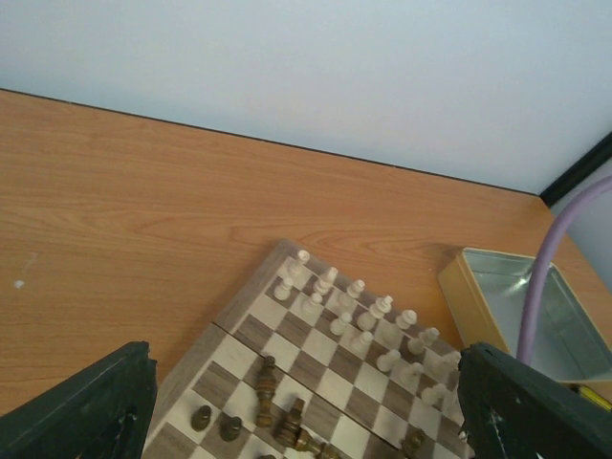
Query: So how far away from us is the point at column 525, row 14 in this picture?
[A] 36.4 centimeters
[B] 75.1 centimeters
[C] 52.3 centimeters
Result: [C]
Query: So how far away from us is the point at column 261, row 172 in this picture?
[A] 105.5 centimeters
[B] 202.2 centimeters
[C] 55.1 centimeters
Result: [C]
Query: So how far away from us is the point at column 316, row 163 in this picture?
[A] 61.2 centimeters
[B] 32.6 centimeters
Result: [A]
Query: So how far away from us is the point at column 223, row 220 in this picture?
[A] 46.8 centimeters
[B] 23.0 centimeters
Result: [A]
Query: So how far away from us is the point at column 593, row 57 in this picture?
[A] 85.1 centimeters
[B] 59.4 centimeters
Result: [B]
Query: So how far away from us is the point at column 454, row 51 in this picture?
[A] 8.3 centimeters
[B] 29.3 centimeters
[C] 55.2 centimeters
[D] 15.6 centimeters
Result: [C]
